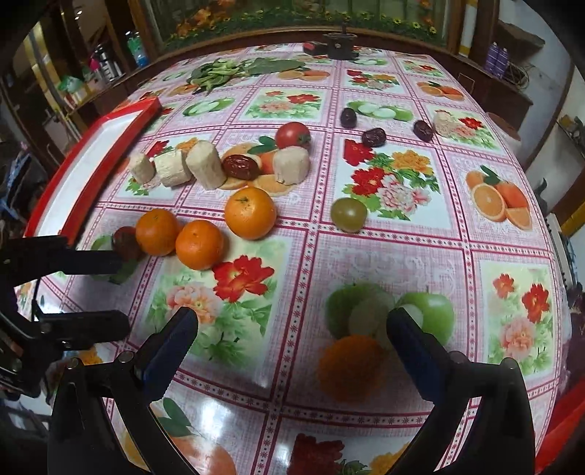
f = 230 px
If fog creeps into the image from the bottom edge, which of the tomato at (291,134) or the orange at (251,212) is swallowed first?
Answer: The orange.
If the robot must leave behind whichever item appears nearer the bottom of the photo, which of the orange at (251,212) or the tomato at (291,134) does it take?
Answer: The tomato.
